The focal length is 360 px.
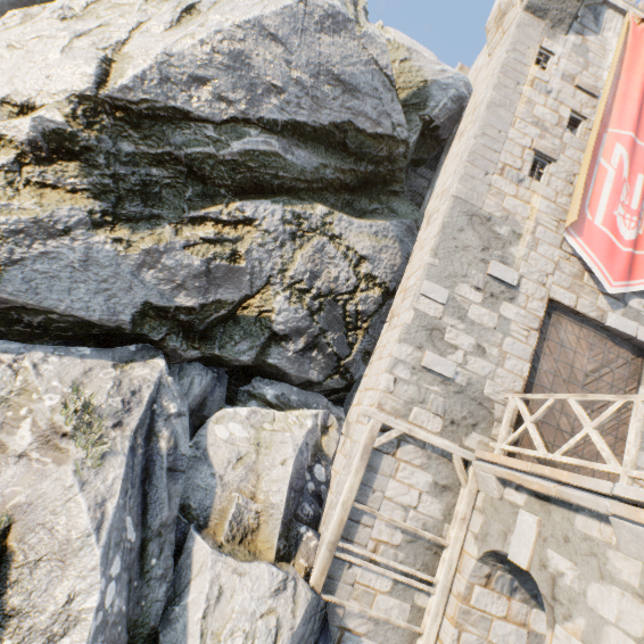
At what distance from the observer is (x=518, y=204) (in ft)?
28.6

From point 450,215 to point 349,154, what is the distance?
3.53 m

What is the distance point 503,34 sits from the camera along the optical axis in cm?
1081

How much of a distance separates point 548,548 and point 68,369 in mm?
7990

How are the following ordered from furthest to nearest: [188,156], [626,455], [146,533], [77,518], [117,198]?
[188,156] > [117,198] > [146,533] > [77,518] > [626,455]

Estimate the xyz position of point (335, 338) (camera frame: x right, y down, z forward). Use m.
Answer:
(0.34, 0.41, 8.93)

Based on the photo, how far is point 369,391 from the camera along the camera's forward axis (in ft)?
26.2

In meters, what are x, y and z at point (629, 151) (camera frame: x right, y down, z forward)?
(8.03, -4.43, 9.18)

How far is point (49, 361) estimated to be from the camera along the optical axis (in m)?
6.33

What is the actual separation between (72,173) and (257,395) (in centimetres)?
562

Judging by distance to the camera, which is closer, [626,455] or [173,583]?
[626,455]

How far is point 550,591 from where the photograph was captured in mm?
4711

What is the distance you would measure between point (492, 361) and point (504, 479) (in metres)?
2.51

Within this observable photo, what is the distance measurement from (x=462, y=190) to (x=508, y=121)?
8.35 feet

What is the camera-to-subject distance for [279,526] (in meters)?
6.46

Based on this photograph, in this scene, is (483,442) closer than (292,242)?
Yes

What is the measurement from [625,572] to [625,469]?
112 centimetres

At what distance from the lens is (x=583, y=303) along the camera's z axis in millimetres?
8410

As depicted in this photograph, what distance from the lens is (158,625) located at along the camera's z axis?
5216mm

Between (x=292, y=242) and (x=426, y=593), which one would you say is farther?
(x=292, y=242)

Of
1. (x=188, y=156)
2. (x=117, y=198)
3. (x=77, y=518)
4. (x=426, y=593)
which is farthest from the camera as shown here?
(x=188, y=156)

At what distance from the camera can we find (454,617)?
20.2 ft

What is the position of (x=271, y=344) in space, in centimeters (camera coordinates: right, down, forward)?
(-112, 50, 820)
